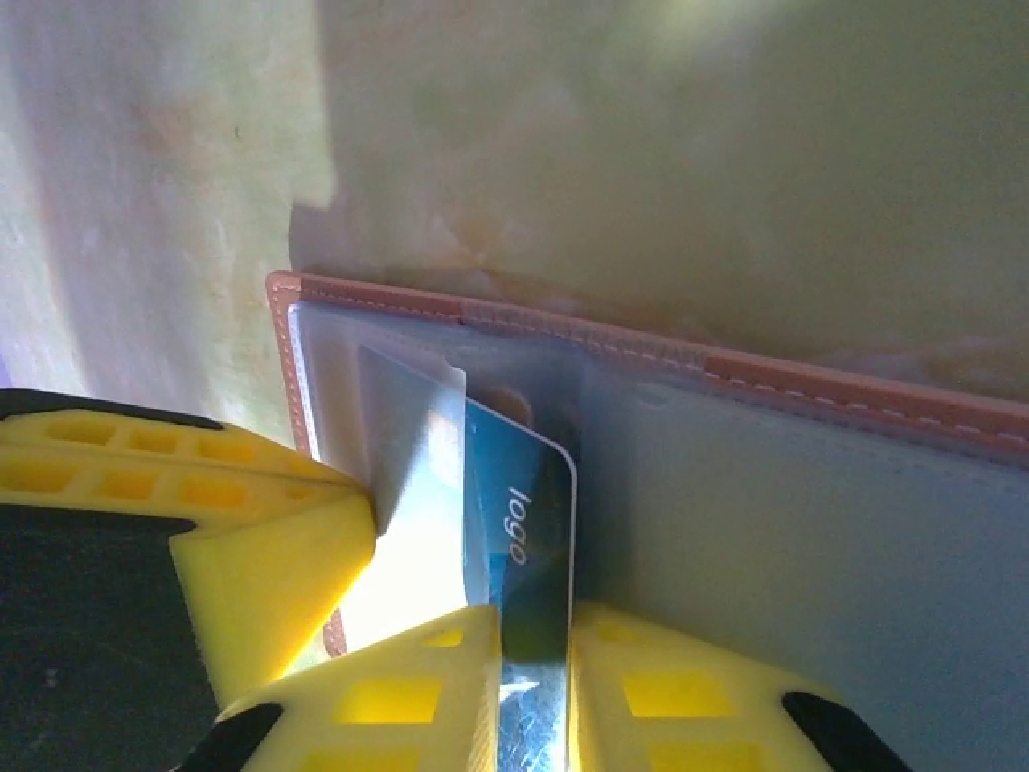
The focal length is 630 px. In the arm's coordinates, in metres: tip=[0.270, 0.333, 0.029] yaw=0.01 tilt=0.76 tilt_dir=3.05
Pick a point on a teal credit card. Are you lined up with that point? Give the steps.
Teal credit card: at (523, 521)
Going straight down, the gripper lands at: (530, 632)
Offset right in the image ≈ -0.001 m
Offset up in the image ≈ 0.019 m
Image right, in the arm's axes = (cos(yaw), sin(yaw)) = (cos(0.01), sin(0.01)) = (1.000, 0.010)
Image up, in the arm's axes = (-sin(yaw), cos(yaw)) = (-0.010, 1.000)
Move = offset right · image right + offset up · image up = -0.001 · (1.000, 0.010) + 0.019 · (-0.010, 1.000) = (-0.001, 0.019) m
Goal = tip + move = (0.270, 0.333) + (-0.001, 0.019) = (0.269, 0.352) m
Distance to move = √((-0.001)² + 0.019²) = 0.019 m
Lined up (within 0.02 m)? 0.019 < 0.02, so yes
